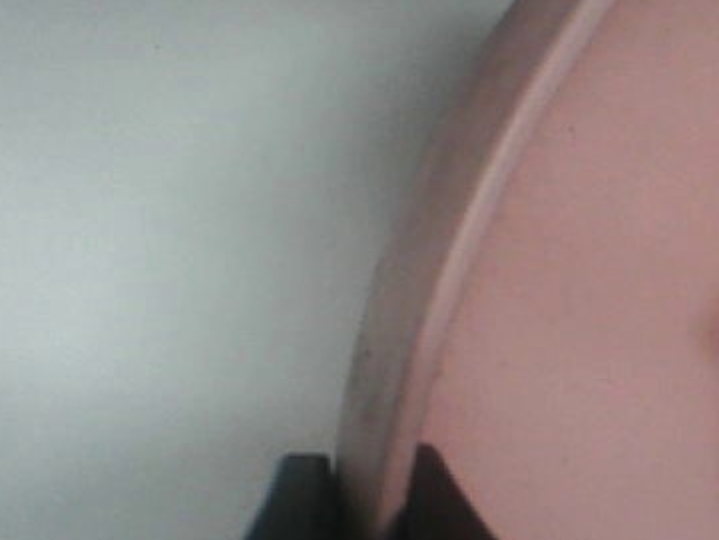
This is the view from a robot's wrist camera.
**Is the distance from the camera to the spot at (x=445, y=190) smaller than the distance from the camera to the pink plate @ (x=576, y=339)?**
Yes

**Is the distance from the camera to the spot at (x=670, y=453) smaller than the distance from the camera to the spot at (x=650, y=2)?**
No

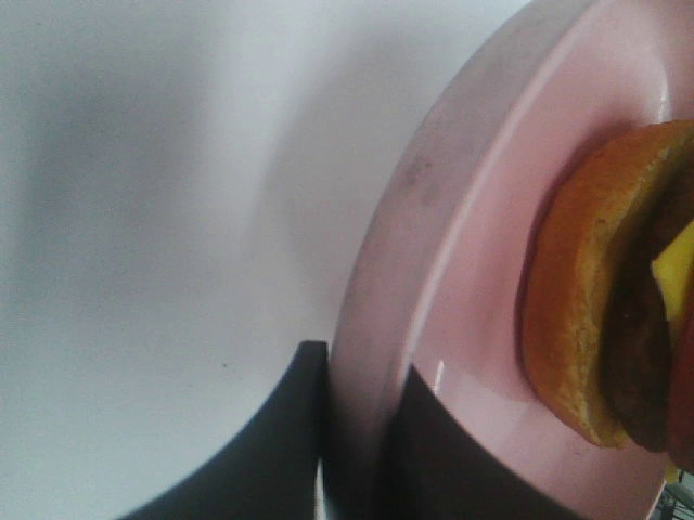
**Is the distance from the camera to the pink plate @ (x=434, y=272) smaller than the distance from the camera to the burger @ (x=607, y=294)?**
Yes

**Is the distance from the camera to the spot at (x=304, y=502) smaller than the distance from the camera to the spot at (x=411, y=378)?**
Yes

